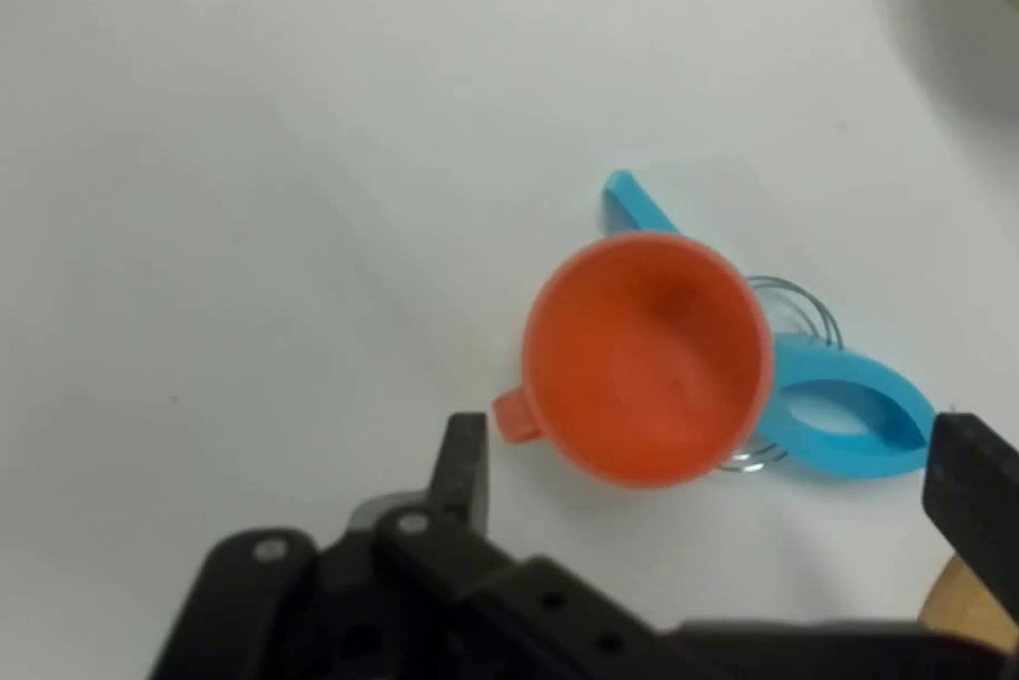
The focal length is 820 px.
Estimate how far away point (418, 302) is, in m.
0.248
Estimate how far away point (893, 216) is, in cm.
25.0
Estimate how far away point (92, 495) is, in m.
0.255
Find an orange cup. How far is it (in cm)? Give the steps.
Position in the image: (649, 354)
Opposite edges: (600, 476), (695, 241)
Span in pixels = sqrt((695 - 600)**2 + (476 - 241)**2) = 253 px
Real span ~ 6.5 cm
Depth = focal length * real span / span in pixels = 820 * 6.5 / 253 = 21.1 cm
